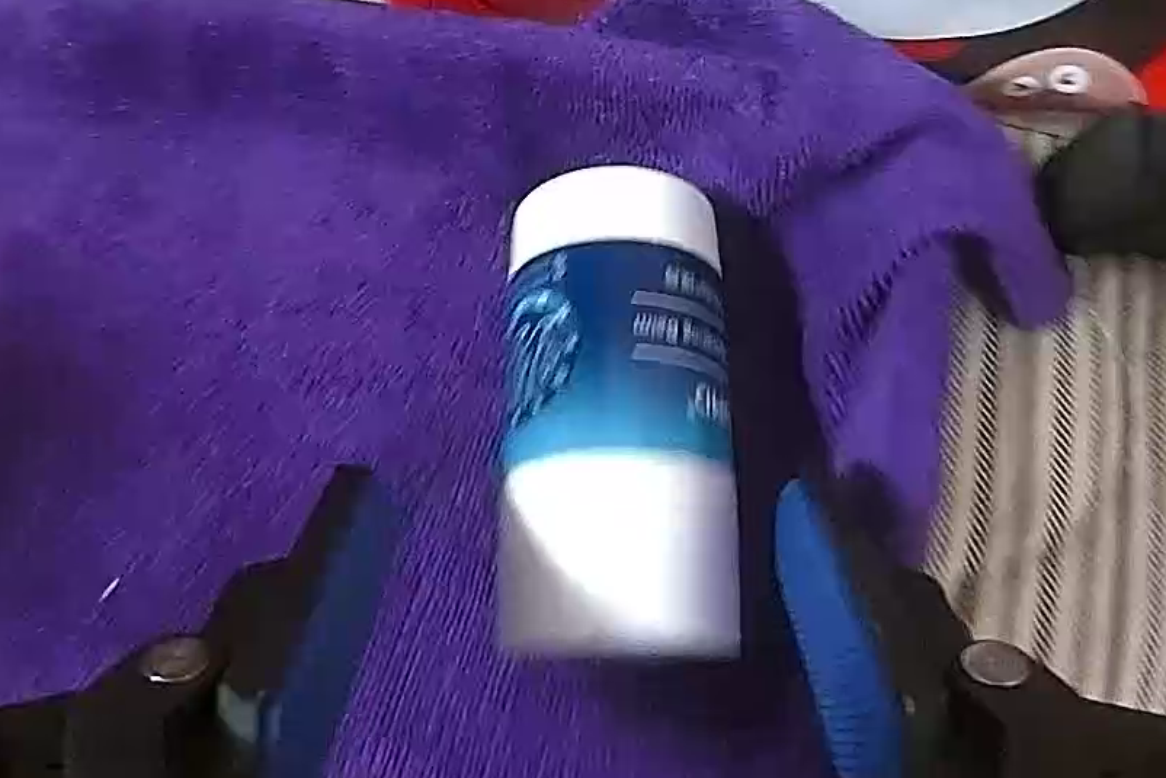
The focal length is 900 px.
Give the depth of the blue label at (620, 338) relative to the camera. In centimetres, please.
13.1 centimetres.

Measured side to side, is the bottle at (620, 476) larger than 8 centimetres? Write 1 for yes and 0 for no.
0

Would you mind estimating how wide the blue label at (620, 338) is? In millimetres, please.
Close to 33 millimetres.

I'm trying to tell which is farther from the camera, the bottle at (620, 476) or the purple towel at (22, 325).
The purple towel lies farther out.

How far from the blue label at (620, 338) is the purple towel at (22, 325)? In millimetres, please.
approx 144 millimetres

